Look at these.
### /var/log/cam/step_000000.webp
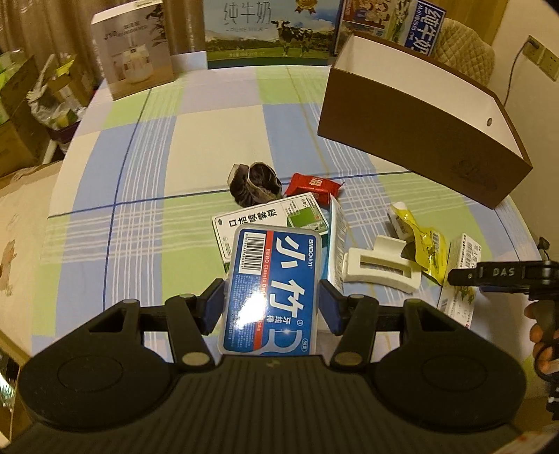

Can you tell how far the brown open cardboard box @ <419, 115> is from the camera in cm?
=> 27.8 cm.
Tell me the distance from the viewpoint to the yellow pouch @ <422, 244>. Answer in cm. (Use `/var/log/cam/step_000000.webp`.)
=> 24.4 cm.
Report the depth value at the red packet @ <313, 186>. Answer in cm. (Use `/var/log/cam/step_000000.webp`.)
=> 30.0 cm.
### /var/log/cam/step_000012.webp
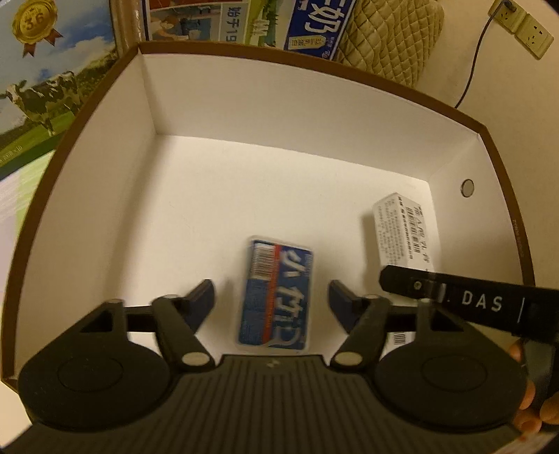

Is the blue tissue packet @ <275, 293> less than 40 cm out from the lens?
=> Yes.
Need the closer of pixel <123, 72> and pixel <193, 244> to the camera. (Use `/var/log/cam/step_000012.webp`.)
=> Pixel <123, 72>.
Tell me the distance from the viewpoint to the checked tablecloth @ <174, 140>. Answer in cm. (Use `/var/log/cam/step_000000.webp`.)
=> 36.2 cm.
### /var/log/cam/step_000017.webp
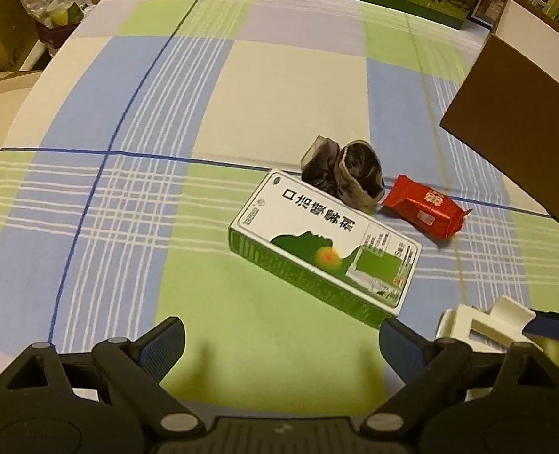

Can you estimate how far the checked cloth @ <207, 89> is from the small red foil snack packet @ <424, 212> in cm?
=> 21.6 cm.
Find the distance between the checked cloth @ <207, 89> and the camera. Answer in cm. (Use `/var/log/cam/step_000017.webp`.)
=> 30.3 cm.
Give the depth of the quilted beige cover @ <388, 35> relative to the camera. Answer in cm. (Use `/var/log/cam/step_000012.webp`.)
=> 39.9 cm.
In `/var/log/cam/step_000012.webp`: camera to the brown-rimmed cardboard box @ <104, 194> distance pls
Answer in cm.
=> 16.6 cm.
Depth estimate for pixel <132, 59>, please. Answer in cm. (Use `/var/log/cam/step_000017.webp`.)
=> 31.6 cm.
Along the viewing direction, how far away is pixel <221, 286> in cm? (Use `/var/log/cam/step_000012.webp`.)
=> 20.4 cm.
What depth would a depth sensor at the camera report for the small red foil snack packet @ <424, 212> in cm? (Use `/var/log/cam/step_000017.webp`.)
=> 24.2 cm.
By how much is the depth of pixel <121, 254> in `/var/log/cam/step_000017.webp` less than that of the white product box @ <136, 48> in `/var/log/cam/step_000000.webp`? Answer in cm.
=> 12.6 cm.
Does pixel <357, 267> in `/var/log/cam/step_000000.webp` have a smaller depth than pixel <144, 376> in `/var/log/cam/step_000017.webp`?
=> No.
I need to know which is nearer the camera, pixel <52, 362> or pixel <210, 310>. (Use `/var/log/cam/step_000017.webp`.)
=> Pixel <52, 362>.
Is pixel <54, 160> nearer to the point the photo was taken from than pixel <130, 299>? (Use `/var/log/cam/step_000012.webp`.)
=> Yes.
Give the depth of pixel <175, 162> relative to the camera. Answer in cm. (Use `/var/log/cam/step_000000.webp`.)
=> 33.9 cm.
